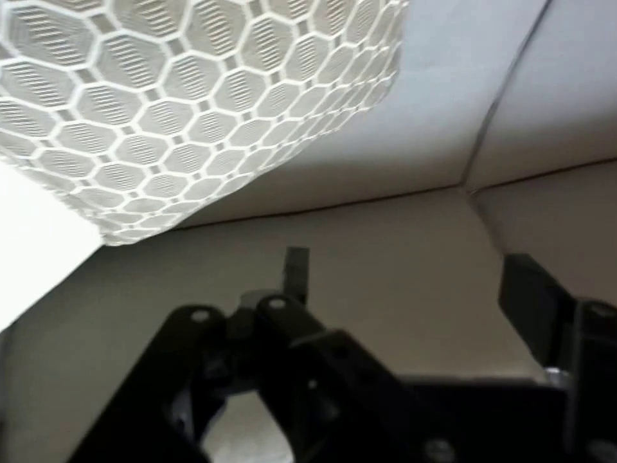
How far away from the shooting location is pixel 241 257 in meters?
0.83

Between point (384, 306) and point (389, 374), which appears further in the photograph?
point (384, 306)

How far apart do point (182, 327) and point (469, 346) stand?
776mm

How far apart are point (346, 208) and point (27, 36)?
70.1 cm

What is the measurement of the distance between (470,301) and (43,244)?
0.69 meters

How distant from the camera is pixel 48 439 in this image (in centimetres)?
60.2

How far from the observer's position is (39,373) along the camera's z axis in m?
0.65

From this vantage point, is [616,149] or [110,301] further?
[616,149]

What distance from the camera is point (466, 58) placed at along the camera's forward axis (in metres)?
0.65

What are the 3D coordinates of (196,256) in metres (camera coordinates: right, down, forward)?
(-0.194, 0.044, 0.820)

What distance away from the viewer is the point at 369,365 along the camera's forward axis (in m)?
0.09

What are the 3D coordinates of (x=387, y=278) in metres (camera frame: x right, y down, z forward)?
(0.144, 0.085, 0.862)

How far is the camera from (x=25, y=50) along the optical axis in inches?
12.02

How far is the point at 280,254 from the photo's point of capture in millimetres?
851

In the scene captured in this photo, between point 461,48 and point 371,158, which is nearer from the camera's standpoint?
point 461,48

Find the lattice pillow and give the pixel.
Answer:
[166,115]

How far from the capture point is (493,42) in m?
0.64

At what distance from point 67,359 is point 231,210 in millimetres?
329
